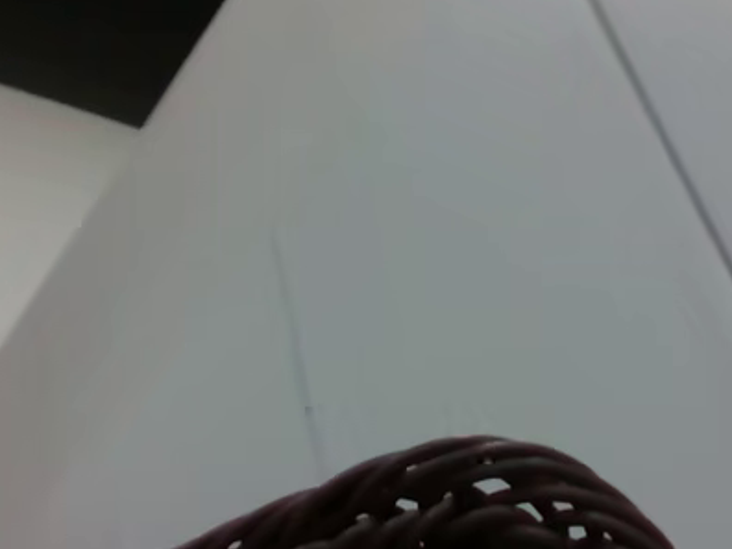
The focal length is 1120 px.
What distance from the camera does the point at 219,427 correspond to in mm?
952

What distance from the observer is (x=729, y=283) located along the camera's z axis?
597 mm

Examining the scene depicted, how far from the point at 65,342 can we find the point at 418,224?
1.909ft

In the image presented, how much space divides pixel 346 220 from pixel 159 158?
0.387 m

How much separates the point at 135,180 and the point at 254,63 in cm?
22.8

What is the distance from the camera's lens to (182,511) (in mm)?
962

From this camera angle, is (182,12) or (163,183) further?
(182,12)

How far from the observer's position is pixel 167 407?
103.2 centimetres

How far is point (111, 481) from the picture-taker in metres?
1.075

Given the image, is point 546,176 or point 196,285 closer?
point 546,176

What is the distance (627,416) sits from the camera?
624 mm

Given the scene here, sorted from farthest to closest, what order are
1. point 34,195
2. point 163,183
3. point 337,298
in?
point 34,195, point 163,183, point 337,298

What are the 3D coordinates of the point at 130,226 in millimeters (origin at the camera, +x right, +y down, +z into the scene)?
(-249, -50, 1217)

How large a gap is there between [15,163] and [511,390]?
130.5 centimetres

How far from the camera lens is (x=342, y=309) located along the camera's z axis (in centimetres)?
85.9

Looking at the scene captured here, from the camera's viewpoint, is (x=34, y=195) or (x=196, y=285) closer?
(x=196, y=285)

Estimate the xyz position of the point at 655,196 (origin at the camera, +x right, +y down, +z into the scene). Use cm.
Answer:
(17.0, -4.6, 65.1)

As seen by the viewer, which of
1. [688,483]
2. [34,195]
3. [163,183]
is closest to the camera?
[688,483]

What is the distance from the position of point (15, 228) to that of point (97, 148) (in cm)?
25.7

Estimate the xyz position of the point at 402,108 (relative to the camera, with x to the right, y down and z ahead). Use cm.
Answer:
(2.8, -12.8, 86.9)

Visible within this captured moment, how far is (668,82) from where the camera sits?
66.7cm

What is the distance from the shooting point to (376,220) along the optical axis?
85.8 centimetres

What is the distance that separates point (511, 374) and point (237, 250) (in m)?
0.386
